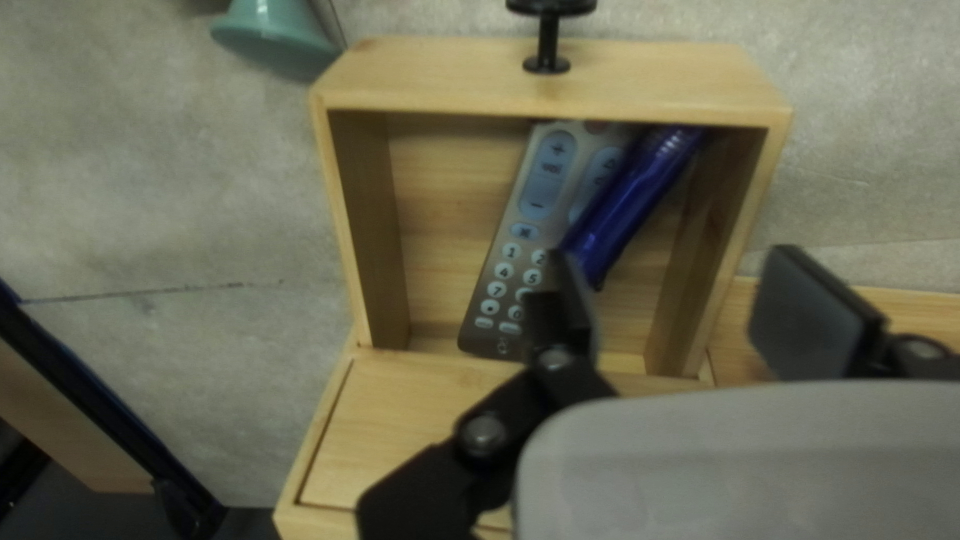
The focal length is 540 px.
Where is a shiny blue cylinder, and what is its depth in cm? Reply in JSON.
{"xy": [641, 200], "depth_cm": 21.0}
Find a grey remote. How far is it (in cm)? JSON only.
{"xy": [515, 251], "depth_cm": 24.9}
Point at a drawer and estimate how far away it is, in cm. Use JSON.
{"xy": [551, 86], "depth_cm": 18.0}
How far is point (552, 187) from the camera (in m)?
0.228
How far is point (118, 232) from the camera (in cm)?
34.7
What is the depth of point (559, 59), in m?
0.197
